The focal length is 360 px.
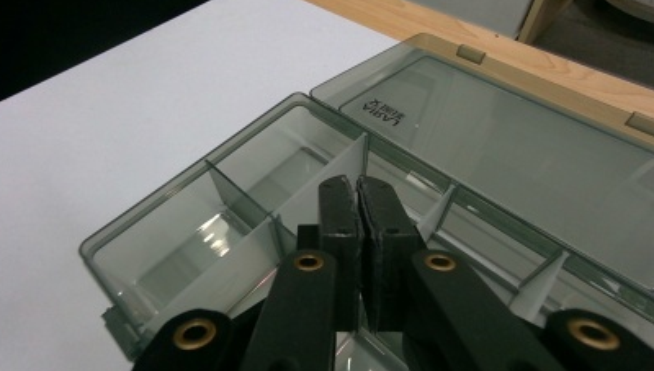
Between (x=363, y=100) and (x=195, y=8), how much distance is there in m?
0.217

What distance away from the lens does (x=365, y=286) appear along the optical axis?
8.4cm

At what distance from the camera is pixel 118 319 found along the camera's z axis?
0.130 metres

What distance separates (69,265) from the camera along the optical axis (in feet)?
0.599

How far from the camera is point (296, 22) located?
315mm

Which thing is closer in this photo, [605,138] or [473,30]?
[605,138]

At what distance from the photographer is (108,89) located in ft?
0.884

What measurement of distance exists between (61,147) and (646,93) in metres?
0.430

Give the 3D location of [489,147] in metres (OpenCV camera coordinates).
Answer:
(0.100, -0.023, 0.219)

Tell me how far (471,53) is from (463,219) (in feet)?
0.468

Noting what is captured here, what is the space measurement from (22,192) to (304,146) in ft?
0.574

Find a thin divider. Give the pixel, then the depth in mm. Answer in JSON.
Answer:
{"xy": [246, 203], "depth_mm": 162}

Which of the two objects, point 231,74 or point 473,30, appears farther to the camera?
point 473,30

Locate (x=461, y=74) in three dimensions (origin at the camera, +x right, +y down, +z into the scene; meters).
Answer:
(0.098, -0.081, 0.259)

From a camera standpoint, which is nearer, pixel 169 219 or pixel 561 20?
pixel 169 219

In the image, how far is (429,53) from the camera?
0.893ft

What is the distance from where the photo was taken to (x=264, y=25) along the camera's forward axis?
31.5 centimetres

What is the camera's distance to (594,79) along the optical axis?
11.36 inches
